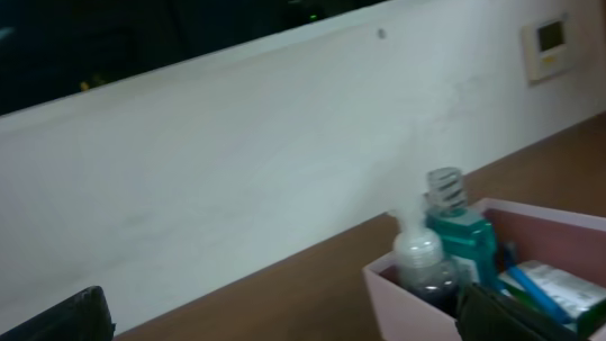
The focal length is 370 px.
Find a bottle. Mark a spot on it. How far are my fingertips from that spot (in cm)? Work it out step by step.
Where the fingertips would meet: pixel (285, 304), depth ≈ 9.5 cm
Bottle: pixel (459, 224), depth ≈ 32.9 cm
Ahead = object depth - fingertip depth = 32.9 - 9.5 = 23.4 cm
Right of the fingertips ≈ 15.5 cm
Down from the fingertips ≈ 1.1 cm
Straight-line distance = √(ahead² + right² + down²) = √(23.4² + 15.5² + 1.1²) = 28.1 cm
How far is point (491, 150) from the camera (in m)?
0.804
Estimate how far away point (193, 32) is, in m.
0.618
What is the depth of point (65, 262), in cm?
56.3
